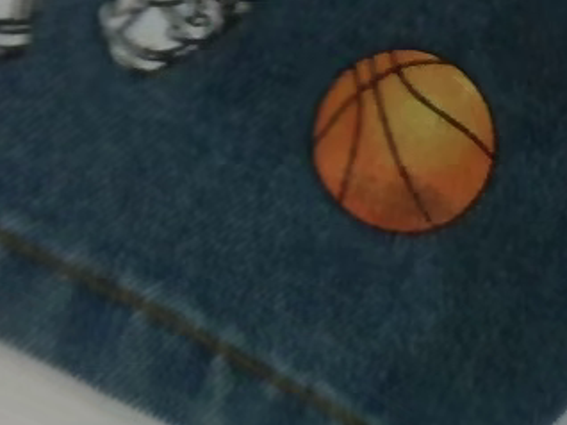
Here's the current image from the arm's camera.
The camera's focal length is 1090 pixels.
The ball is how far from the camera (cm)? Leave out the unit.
17.2
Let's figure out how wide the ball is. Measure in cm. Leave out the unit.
2.9
